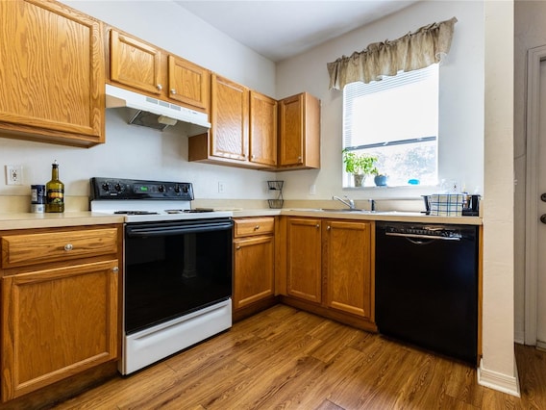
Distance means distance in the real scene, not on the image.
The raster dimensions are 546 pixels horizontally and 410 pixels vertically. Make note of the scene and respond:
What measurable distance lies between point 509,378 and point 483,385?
134 millimetres

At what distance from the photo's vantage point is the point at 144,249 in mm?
1670

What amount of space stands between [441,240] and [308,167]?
1.60 meters

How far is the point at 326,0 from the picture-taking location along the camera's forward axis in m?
2.40

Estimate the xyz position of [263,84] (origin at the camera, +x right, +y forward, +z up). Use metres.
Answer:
(-0.11, 3.38, 1.46)

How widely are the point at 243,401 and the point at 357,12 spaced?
10.2ft

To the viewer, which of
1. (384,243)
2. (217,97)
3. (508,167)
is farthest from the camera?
(217,97)

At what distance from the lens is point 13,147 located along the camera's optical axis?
1.71 metres

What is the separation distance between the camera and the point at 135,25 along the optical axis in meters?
2.23

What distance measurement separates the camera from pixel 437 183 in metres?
2.32

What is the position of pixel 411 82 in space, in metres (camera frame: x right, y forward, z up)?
(1.26, 2.49, 1.11)

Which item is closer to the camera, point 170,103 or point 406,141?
point 170,103

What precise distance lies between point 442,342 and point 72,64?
279cm

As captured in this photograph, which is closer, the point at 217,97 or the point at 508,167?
the point at 508,167

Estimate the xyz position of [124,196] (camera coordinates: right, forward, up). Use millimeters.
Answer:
(-1090, 2086, 61)

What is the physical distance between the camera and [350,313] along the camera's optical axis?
7.09ft

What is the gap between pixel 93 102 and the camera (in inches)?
69.1

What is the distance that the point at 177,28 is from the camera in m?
2.52

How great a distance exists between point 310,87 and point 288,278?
7.00 ft

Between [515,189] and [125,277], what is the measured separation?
263cm

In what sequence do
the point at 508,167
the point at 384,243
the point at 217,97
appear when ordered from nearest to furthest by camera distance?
the point at 508,167 → the point at 384,243 → the point at 217,97

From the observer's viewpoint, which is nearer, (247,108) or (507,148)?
(507,148)

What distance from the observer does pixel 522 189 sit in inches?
75.3
